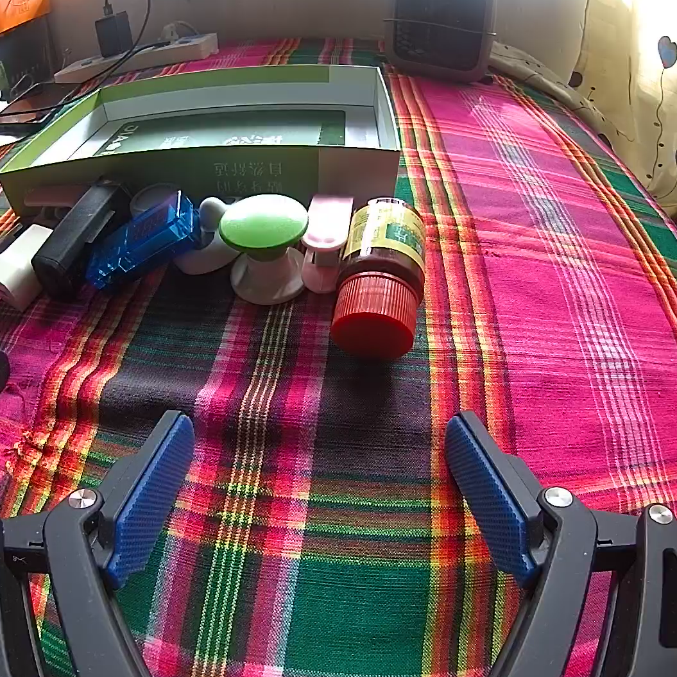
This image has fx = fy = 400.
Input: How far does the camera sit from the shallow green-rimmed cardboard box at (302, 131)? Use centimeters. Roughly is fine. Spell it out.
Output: twenty-five centimetres
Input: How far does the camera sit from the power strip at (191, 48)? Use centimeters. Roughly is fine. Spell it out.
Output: forty-two centimetres
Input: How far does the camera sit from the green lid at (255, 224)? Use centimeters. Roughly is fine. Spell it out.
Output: fourteen centimetres
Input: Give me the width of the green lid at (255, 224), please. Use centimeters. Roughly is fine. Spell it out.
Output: three centimetres
